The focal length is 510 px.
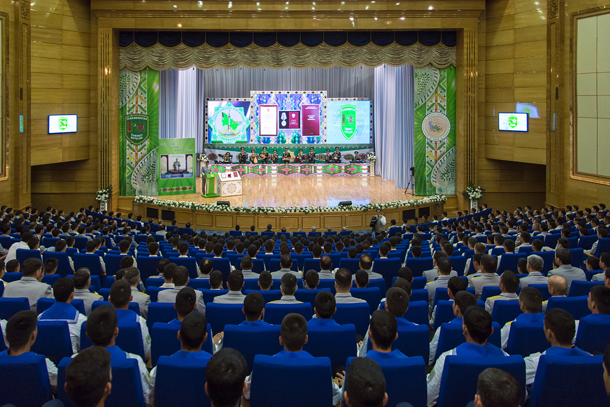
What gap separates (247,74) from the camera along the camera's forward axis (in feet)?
91.6

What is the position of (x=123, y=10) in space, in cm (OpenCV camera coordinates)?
(-592, -631, 1678)

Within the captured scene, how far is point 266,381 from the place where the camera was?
285 centimetres

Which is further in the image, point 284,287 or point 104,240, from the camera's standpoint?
point 104,240

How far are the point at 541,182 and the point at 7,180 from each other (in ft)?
57.1

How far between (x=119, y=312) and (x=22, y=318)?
1.13 meters

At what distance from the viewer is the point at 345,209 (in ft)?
51.9

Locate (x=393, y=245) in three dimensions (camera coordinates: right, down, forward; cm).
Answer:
(160, 77, 932)

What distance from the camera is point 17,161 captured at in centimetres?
1516

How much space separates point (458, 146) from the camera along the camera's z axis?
18.2 metres

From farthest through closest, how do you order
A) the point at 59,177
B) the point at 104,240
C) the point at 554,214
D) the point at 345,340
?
the point at 59,177 > the point at 554,214 > the point at 104,240 > the point at 345,340

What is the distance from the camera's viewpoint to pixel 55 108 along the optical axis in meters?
16.4

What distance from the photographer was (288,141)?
27.7 metres

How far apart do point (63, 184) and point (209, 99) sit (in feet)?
36.6

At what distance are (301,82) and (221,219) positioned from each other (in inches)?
571

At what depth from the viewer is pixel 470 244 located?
8234mm

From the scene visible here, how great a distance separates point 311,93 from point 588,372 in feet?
85.2

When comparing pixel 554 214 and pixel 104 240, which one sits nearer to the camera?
pixel 104 240

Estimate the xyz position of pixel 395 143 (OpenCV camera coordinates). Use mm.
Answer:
(4092, -2708, 23281)

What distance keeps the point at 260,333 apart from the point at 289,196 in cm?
1565

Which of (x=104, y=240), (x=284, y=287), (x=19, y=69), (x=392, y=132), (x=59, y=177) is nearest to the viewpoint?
(x=284, y=287)

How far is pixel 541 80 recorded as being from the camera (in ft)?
53.5

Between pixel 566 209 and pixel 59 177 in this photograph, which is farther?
pixel 59 177
